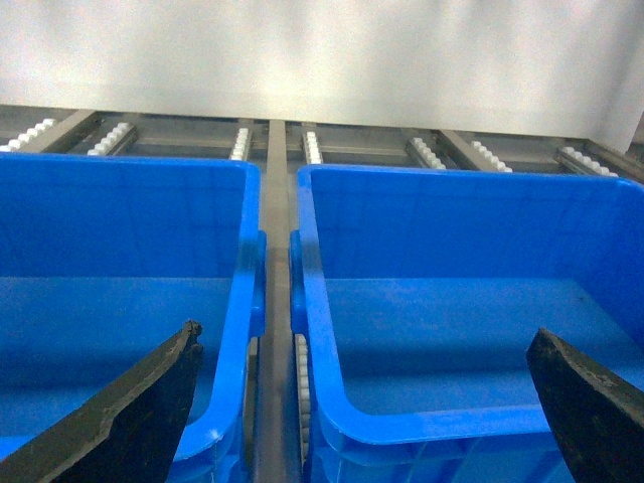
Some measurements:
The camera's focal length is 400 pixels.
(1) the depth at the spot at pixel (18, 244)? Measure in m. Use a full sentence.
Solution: The spot at pixel (18, 244) lies at roughly 0.459 m from the camera.
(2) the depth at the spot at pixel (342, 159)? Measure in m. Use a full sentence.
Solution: The spot at pixel (342, 159) lies at roughly 1.057 m from the camera.
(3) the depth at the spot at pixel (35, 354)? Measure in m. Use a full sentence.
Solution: The spot at pixel (35, 354) lies at roughly 0.411 m from the camera.
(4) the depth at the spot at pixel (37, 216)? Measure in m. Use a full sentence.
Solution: The spot at pixel (37, 216) lies at roughly 0.441 m from the camera.
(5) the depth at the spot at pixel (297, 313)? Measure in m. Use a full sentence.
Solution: The spot at pixel (297, 313) lies at roughly 0.299 m from the camera.
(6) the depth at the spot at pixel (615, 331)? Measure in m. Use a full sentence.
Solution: The spot at pixel (615, 331) lies at roughly 0.519 m from the camera.
